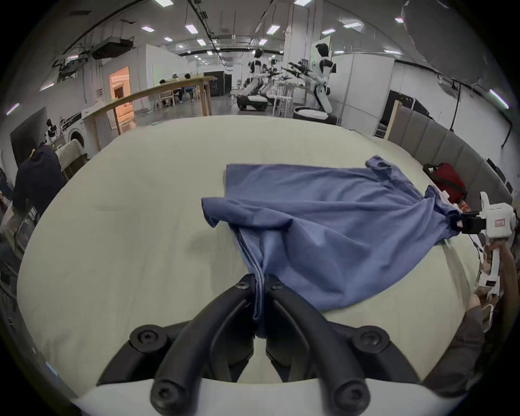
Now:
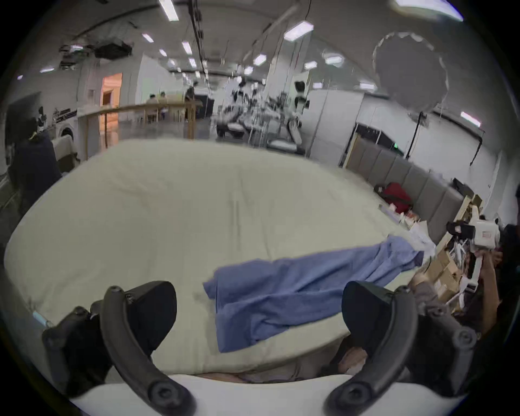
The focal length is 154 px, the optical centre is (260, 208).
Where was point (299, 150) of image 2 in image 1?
[330, 118]
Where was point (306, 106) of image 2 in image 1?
[333, 71]
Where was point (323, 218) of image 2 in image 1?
hidden
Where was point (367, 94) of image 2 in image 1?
[396, 59]
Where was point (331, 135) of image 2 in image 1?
[362, 102]
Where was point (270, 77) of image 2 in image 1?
[287, 46]
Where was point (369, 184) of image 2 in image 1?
[418, 162]
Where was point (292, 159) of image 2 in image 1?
[329, 129]
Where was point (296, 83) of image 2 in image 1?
[319, 46]
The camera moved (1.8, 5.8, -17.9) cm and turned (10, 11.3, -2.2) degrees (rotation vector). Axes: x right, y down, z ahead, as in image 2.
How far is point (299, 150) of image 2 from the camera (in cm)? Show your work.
Match in image 1: (330, 118)
Lens distortion: too large to triangulate
Estimated depth ≈ 259.1 cm
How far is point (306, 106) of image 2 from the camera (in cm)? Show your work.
Match in image 1: (333, 71)
Lens distortion: too large to triangulate
Estimated depth ≈ 225.7 cm
